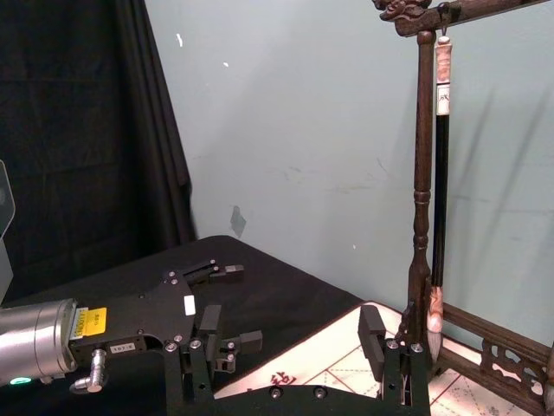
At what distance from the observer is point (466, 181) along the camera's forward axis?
356mm

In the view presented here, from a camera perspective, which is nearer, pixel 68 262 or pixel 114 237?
pixel 68 262

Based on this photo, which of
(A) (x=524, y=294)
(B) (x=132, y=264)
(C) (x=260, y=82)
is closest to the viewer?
(A) (x=524, y=294)

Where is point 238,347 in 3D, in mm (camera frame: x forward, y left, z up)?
(274, 29, -112)

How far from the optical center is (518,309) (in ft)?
1.14

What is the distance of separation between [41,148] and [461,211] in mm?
838

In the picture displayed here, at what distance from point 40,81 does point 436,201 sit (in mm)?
847

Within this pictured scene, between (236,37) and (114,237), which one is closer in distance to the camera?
(236,37)

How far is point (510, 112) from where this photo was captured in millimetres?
310

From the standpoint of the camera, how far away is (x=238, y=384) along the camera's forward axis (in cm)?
38.0

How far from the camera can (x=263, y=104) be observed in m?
0.59

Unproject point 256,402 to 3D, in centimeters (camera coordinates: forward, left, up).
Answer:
(10.1, 0.5, -5.8)

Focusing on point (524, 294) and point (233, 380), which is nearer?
point (524, 294)

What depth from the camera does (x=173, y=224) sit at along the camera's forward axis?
0.93 meters

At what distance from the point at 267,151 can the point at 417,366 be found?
1.725ft

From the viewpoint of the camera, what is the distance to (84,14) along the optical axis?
2.559ft

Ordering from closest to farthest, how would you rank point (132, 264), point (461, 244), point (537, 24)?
point (537, 24)
point (461, 244)
point (132, 264)

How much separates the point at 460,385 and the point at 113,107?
0.89 m

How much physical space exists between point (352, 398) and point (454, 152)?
0.33 metres

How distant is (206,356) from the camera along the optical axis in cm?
13.3

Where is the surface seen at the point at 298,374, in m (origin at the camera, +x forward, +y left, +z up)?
(0.383, -0.026, -0.188)

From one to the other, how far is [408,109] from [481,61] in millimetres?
87

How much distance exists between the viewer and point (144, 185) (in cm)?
91.5
